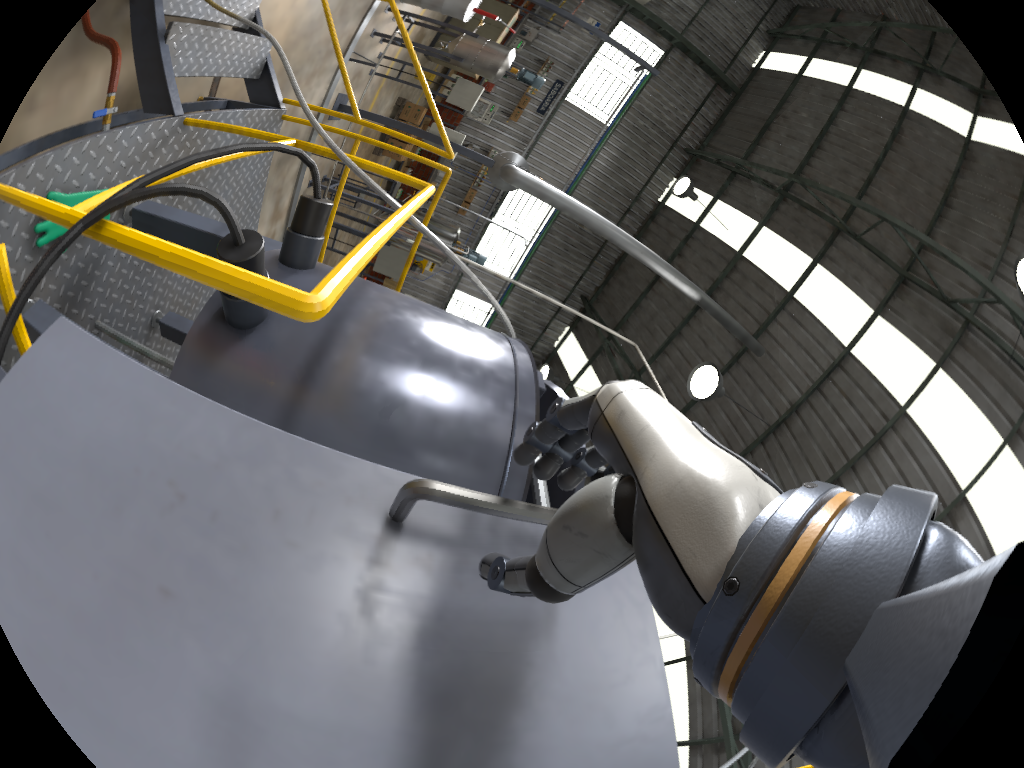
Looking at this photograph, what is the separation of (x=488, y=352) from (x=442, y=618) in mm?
531

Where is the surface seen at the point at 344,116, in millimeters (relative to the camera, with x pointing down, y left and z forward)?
(-1188, 744, 1055)

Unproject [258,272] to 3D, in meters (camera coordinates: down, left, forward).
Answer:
(-0.154, 0.350, 0.362)

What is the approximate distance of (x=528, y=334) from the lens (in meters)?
9.58

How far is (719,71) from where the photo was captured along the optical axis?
4.30 metres

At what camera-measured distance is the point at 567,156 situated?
6.42 metres

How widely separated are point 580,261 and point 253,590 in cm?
888.0

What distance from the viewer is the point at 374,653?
0.422 feet

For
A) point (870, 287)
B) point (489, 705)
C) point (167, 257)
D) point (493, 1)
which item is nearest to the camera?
point (489, 705)

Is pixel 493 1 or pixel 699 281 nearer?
pixel 493 1

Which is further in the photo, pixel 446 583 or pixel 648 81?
pixel 648 81

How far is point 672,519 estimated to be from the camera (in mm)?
70

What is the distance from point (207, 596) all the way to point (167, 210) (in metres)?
1.05

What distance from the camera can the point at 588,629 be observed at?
19.5cm

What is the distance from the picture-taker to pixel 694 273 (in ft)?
19.60

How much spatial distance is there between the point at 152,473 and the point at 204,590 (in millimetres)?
78

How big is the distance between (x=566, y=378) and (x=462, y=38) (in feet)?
26.03

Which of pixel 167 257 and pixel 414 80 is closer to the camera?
pixel 167 257

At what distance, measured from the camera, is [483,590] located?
0.19 metres

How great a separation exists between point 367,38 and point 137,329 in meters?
3.21

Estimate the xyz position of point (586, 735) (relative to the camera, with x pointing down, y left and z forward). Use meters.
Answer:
(0.223, -0.047, 0.130)

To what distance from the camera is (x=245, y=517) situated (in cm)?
14.1

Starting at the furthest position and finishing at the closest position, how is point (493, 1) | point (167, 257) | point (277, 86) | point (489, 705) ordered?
1. point (493, 1)
2. point (277, 86)
3. point (167, 257)
4. point (489, 705)
